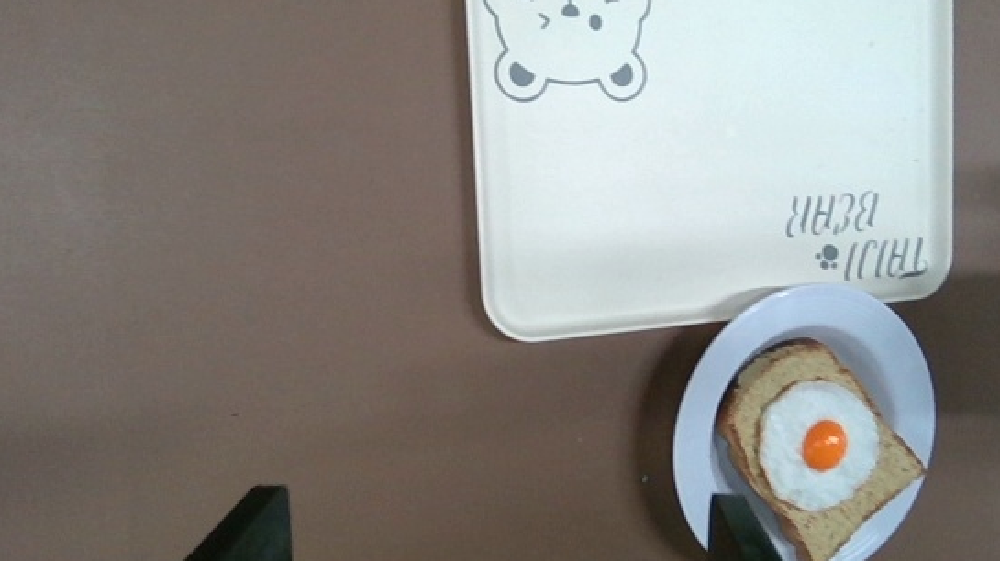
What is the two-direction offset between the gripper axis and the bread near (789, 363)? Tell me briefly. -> Move 18.1 cm right and 3.8 cm down.
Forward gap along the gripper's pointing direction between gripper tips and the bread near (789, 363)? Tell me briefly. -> About 33.2 cm, forward only.
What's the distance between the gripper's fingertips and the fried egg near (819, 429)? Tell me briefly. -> Close to 38.6 cm.
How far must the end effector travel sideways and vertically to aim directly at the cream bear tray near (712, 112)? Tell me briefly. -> 12.7 cm right and 13.8 cm up, then it's aligned.
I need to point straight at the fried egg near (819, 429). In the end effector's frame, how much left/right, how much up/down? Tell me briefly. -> Shift 19.9 cm right and 8.2 cm down.
